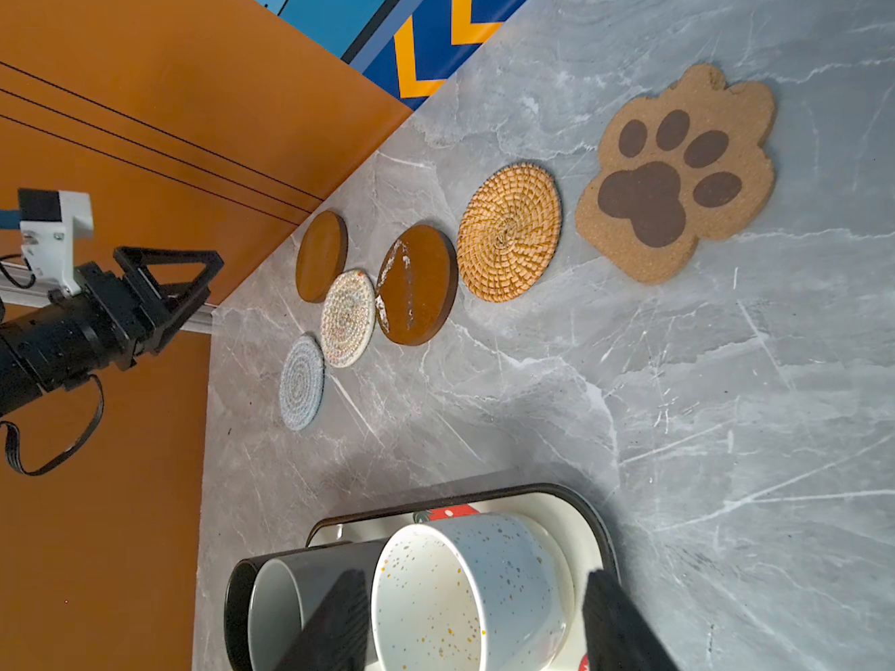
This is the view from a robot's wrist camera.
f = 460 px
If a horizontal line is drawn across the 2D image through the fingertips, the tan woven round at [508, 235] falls above it.
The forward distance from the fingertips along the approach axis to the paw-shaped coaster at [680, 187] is 22.2cm.
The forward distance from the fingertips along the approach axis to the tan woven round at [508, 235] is 30.0cm.
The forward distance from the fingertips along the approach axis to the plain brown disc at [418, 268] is 34.8cm.
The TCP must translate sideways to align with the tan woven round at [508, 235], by 2.6cm right.
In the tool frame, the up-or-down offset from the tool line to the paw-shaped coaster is 3.7cm up.
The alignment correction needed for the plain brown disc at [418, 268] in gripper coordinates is 5.5cm left and 5.5cm down.
